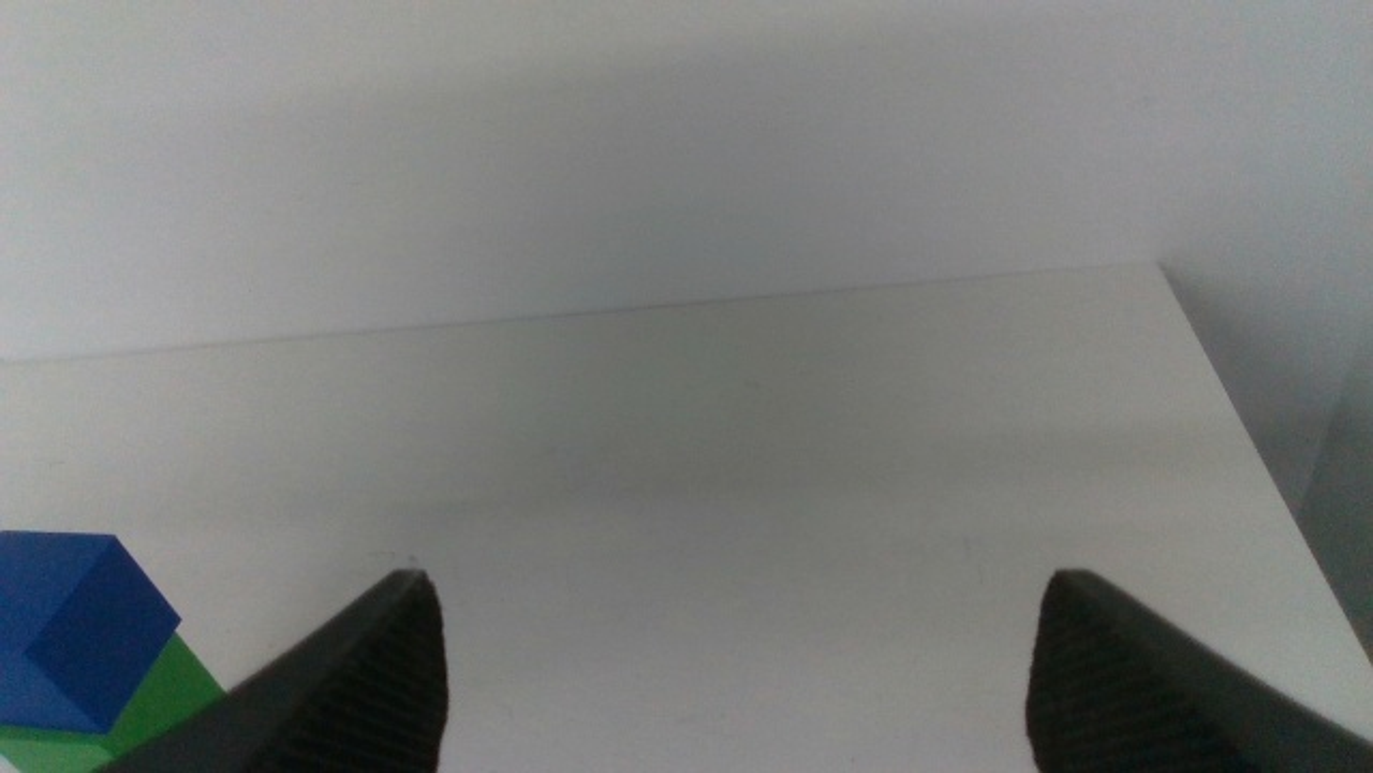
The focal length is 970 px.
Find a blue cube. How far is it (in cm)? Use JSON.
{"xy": [89, 619], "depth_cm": 33.3}
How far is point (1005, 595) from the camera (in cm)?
46.1
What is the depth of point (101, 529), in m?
0.578
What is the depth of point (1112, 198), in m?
0.623
